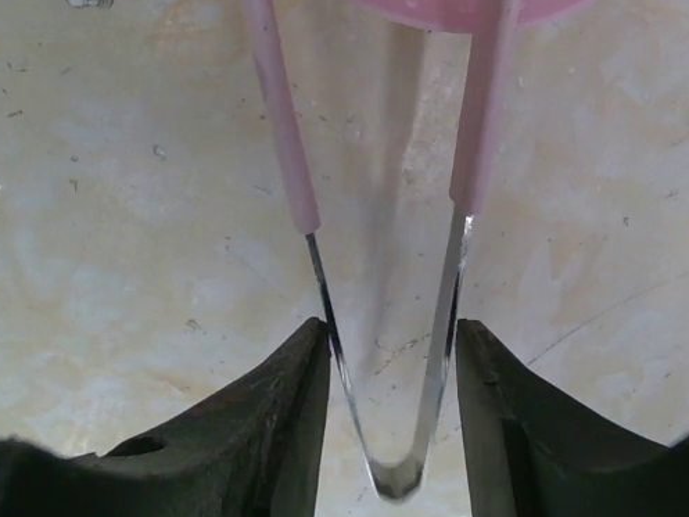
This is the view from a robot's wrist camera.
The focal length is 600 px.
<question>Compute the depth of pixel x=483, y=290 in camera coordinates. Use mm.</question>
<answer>Approx. 189 mm.</answer>
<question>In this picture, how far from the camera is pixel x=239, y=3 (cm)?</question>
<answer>Approx. 14.7 cm.</answer>
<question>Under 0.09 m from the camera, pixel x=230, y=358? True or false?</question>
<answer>False.</answer>
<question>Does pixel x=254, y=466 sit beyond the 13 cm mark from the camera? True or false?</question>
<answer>False.</answer>
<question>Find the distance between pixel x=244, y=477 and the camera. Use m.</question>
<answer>Approx. 0.068 m.</answer>
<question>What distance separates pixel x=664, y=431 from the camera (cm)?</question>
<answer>Approx. 23.0 cm.</answer>
